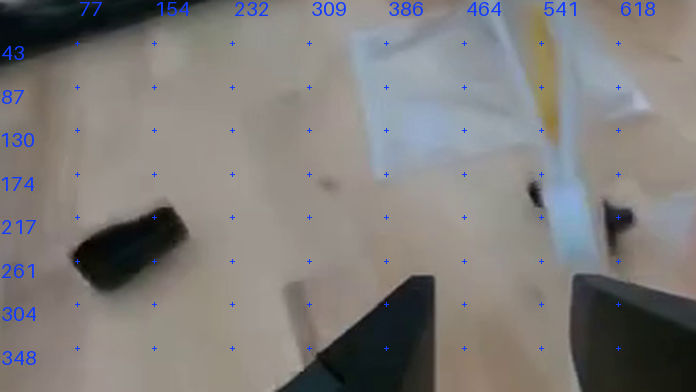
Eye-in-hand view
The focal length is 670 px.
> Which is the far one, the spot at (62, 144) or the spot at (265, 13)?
The spot at (265, 13)
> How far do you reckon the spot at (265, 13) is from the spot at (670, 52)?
30 centimeters
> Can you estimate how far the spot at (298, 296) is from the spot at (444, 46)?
21 centimeters
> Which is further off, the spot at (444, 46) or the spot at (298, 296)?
The spot at (444, 46)
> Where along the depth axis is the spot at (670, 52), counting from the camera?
38 centimeters
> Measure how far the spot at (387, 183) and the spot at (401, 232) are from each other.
4 centimeters
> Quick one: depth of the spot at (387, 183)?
35 centimeters
